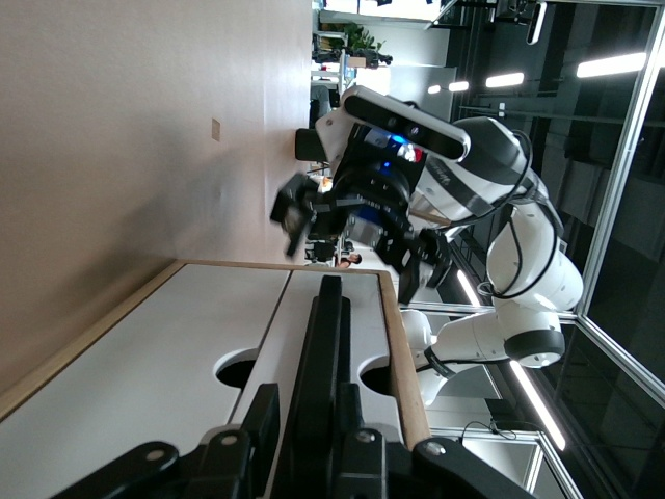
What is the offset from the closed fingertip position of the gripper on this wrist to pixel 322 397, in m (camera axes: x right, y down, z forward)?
(0.005, -0.003, 0.003)

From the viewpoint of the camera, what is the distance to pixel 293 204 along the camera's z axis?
1.177ft

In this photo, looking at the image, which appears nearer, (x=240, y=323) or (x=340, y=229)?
(x=240, y=323)

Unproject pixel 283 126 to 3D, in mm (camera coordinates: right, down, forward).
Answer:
(-130, -315, 991)

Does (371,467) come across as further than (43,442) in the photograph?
No

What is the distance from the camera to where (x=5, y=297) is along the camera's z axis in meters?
0.194

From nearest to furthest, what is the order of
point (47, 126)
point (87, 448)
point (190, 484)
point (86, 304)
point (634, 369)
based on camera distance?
point (190, 484) → point (87, 448) → point (47, 126) → point (86, 304) → point (634, 369)

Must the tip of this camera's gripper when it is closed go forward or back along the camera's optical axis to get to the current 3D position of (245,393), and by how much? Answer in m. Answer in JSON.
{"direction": "forward", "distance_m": 0.046}

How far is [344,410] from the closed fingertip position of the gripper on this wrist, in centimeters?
3.1

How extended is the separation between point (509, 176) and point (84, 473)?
431 mm

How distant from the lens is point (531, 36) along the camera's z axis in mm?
1340

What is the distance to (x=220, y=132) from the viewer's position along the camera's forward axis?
0.507 m

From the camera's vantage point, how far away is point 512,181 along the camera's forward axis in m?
0.433

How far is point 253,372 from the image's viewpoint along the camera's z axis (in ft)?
0.743

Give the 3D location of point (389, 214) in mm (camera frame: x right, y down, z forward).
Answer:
(47, -35, 358)

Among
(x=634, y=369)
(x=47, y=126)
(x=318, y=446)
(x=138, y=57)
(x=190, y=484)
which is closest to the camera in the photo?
(x=190, y=484)

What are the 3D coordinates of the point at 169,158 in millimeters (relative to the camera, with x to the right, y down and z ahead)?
(-152, -87, 367)

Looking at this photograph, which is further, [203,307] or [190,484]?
[203,307]

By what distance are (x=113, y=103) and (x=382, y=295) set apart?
0.804 ft

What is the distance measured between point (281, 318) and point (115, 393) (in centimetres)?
11.5

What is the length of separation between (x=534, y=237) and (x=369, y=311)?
1.173ft

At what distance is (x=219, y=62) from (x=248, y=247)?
0.314 m

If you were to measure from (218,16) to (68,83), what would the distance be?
0.999ft

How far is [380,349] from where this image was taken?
0.257m

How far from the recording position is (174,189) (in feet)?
1.244

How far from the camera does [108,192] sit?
0.898ft

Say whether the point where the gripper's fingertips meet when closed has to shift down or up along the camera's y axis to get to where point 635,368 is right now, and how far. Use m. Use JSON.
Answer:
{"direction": "down", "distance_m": 0.310}
